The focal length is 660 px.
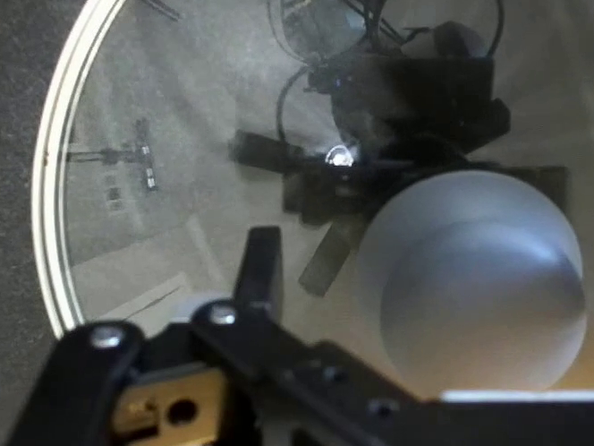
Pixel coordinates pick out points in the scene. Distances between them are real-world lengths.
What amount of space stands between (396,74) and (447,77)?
0.016 m

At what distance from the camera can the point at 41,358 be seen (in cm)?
25.1

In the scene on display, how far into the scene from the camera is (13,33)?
0.690 ft

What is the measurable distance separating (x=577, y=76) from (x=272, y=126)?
0.101 m

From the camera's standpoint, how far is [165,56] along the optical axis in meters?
0.211

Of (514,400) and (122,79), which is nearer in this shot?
(514,400)

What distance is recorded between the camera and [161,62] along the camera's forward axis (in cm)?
21.2

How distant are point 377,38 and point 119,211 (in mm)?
106

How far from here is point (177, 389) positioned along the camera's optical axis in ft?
0.376

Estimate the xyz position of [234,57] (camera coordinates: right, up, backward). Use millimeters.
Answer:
(-20, 53, -210)

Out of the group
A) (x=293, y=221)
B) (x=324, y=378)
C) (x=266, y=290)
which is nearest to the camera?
(x=324, y=378)

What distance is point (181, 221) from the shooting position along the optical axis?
9.17 inches

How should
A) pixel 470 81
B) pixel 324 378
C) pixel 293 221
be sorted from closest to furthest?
pixel 324 378 < pixel 470 81 < pixel 293 221

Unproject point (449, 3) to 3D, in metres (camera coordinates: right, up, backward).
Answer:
(0.047, 0.068, -0.197)

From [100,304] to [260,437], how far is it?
15.1cm

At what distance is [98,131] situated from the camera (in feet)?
0.724

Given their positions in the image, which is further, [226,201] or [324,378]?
[226,201]

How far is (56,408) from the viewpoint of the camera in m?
0.095

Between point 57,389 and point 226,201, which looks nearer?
point 57,389

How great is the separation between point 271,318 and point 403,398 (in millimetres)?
41

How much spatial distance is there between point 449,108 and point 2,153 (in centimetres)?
14.9

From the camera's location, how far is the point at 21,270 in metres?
0.239

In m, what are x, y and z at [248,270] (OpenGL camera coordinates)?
(-0.010, -0.010, -0.137)
